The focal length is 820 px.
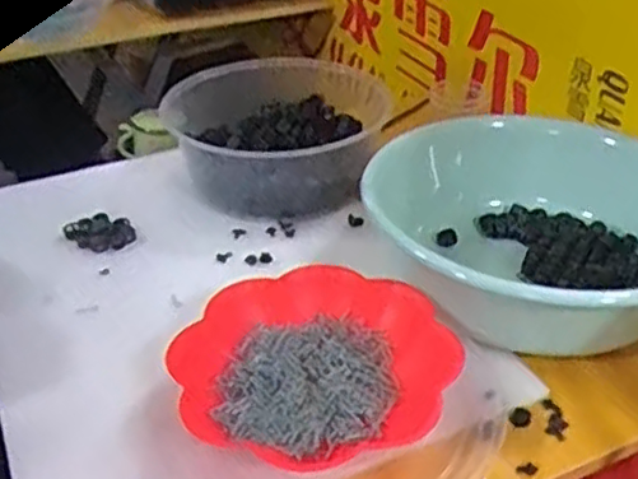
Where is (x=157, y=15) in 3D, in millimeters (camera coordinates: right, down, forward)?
(-240, -333, 1230)

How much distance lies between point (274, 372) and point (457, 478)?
15.4cm

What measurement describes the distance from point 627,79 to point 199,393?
1.677 ft

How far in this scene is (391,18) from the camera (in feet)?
3.78

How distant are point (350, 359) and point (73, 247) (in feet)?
1.10

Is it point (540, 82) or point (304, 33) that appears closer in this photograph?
point (540, 82)

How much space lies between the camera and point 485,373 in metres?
0.62

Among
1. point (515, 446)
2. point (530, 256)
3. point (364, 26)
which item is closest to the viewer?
point (515, 446)

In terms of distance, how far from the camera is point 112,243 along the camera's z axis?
0.78 metres

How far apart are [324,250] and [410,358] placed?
219 millimetres

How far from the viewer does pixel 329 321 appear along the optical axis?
0.65m

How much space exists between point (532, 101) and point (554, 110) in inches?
1.08

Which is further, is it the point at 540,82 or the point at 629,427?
the point at 540,82

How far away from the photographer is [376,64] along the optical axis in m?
1.21

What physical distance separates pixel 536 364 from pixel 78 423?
0.35 metres

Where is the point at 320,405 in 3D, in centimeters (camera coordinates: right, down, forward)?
(0.1, 11.7, 57.9)

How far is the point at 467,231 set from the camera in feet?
2.52

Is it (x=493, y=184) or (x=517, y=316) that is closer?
(x=517, y=316)

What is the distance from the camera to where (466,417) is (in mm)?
595

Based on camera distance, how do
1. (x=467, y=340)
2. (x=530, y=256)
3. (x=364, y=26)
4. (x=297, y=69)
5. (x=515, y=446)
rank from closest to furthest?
(x=515, y=446) < (x=467, y=340) < (x=530, y=256) < (x=297, y=69) < (x=364, y=26)

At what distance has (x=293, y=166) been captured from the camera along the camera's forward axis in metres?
0.79

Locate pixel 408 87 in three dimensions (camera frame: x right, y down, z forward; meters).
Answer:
(0.124, -0.211, 1.133)

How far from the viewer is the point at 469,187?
2.436 feet
